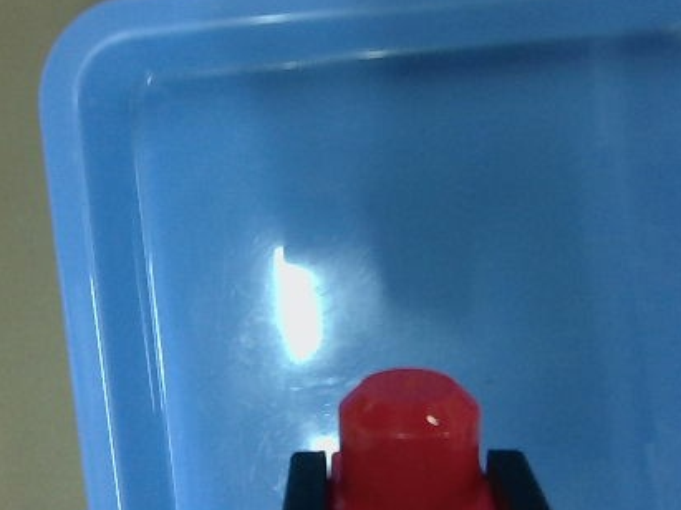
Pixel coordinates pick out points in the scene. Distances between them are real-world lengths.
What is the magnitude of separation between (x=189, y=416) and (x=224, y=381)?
0.020m

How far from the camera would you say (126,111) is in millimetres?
291

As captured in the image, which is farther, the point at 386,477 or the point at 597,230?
the point at 597,230

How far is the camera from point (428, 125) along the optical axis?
0.293 meters

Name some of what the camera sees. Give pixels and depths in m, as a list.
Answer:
- red block [408,482]: 0.133 m

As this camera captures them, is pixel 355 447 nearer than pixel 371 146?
Yes

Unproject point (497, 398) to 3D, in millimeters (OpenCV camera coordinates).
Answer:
(63, 57, 309)

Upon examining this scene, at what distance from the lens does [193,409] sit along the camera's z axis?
0.313 m

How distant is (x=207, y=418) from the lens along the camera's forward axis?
1.029 ft

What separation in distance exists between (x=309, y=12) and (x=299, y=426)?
0.528 feet

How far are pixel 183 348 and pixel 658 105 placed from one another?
20.6 cm

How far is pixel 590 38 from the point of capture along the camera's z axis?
281 mm

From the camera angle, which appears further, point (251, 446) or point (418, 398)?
point (251, 446)

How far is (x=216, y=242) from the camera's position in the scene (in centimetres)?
30.2

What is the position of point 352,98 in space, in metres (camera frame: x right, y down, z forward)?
(0.004, -0.060, 0.292)

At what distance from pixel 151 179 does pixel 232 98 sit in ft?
0.147

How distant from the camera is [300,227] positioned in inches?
11.84

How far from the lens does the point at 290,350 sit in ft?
1.009
